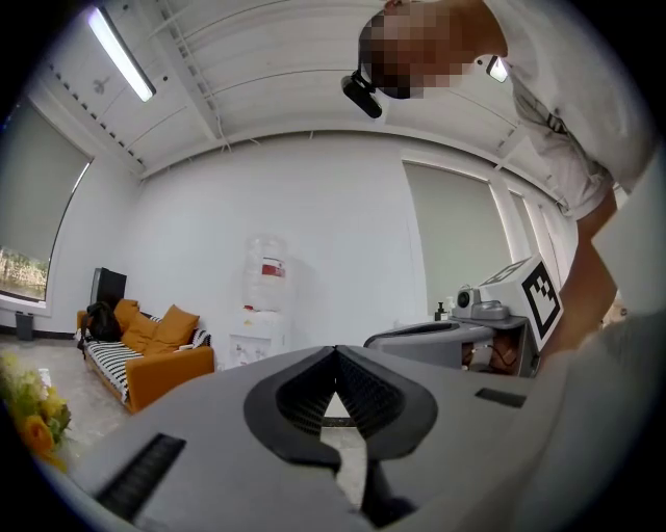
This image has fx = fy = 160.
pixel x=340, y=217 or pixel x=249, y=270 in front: Pixel x=249, y=270
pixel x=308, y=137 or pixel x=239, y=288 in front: Pixel x=239, y=288
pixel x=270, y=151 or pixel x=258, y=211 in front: Pixel x=258, y=211
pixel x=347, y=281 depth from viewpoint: 1.13 metres
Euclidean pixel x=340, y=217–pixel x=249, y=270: 0.80 metres
